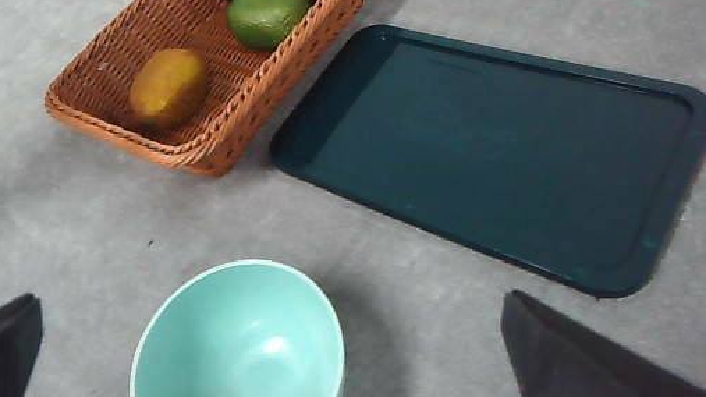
[request] The dark green tray seen at 556,166 and the bowl seen at 237,372: which one is closer to the gripper's fingertips?
(A) the dark green tray
(B) the bowl
[reply] (B)
[request] To end up at the dark green tray seen at 556,166, should the green fruit seen at 265,13 be nudged left or right?
(A) left
(B) right
[reply] (B)
[request] Does the green fruit seen at 265,13 need to move down or up in the image so that it reaches the dark green tray seen at 556,166?
(A) up
(B) down
[reply] (B)
